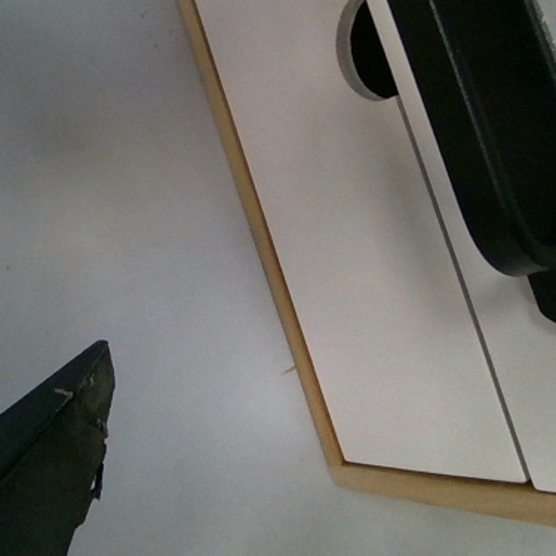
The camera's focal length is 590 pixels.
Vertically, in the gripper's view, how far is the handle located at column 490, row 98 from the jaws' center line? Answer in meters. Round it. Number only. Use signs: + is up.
0.02
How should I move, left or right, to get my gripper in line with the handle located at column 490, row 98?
right
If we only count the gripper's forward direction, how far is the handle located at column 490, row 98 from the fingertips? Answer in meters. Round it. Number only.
0.07
